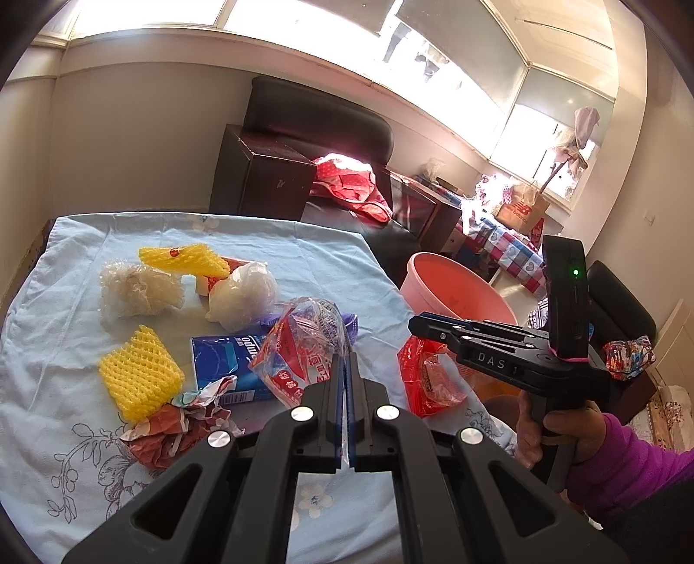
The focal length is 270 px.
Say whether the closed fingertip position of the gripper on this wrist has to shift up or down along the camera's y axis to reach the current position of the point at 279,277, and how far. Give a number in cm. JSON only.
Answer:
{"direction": "up", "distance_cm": 5.6}

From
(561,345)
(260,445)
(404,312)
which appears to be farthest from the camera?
(404,312)

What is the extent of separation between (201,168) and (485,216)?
66.47 inches

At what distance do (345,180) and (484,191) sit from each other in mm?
1222

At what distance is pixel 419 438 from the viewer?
6.4 cm

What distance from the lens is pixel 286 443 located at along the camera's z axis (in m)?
0.063

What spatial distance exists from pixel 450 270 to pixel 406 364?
0.320 m

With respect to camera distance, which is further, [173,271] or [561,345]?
[173,271]

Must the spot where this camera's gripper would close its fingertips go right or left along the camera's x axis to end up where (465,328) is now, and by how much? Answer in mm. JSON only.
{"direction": "right", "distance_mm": 101}

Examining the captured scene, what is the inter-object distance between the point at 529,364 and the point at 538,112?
277.1 cm

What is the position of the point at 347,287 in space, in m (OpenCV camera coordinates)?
(0.004, -0.010, 0.366)

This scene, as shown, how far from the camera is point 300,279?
1.118ft

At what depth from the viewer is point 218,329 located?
0.762 ft

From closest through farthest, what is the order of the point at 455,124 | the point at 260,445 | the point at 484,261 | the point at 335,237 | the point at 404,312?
the point at 260,445 → the point at 404,312 → the point at 335,237 → the point at 455,124 → the point at 484,261

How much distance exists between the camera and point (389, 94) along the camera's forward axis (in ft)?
3.926

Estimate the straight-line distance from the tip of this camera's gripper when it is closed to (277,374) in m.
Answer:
0.039

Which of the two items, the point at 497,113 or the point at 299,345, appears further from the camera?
the point at 497,113

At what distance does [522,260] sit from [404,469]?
1650mm

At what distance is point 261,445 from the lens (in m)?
0.061

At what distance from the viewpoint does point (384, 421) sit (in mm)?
73

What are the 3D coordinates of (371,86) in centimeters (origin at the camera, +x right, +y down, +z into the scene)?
(14.8, -112.5, 112.1)

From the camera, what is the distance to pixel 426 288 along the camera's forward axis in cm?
35.2

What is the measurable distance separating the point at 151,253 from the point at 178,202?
1.229 meters

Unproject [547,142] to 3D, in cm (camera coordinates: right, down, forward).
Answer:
(180.2, -135.9, 156.5)

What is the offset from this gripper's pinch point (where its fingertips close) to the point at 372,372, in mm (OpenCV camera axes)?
(29, 43, 131)

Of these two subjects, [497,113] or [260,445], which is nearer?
[260,445]

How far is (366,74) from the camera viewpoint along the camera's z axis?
3.721ft
